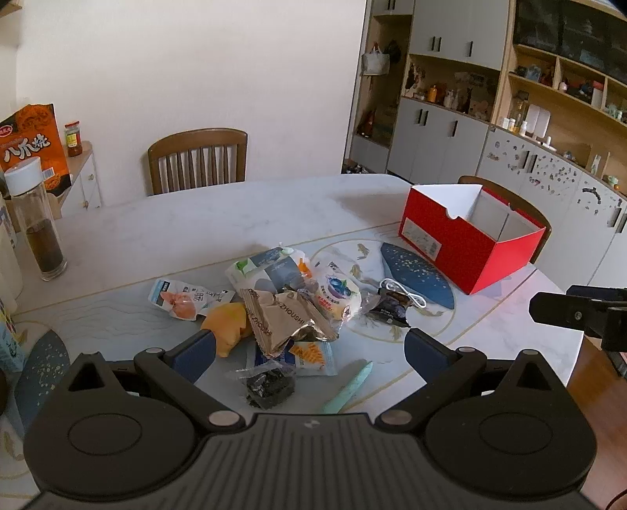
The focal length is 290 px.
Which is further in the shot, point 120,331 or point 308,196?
point 308,196

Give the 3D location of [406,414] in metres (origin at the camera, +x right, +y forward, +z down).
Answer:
(0.023, 0.060, 0.036)

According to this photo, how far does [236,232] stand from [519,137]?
2.18m

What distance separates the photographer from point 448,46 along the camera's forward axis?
179.5 cm

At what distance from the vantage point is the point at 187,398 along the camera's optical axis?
6.6 centimetres

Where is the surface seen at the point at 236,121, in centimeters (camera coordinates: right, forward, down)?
(-33.8, 120.0, -63.6)

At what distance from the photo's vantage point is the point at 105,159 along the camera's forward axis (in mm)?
970

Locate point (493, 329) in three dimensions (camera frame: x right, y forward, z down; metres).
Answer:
(0.292, 0.394, 0.109)

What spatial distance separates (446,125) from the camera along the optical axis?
2149mm

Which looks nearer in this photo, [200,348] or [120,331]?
[200,348]

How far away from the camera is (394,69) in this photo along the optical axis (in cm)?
263.4

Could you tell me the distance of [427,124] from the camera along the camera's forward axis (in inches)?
91.08

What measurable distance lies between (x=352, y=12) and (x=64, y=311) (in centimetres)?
165.8

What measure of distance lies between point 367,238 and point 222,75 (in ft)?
3.33

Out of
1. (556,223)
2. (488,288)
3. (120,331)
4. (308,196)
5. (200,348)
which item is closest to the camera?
(200,348)

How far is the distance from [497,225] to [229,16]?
1268mm

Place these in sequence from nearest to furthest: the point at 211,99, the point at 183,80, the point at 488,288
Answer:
the point at 488,288 < the point at 183,80 < the point at 211,99

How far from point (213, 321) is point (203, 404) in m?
0.24

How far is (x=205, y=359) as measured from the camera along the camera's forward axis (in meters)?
0.12

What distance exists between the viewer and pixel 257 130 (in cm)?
127.6

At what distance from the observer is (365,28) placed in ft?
8.01

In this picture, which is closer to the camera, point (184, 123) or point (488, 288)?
point (488, 288)

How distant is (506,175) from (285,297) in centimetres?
222.3
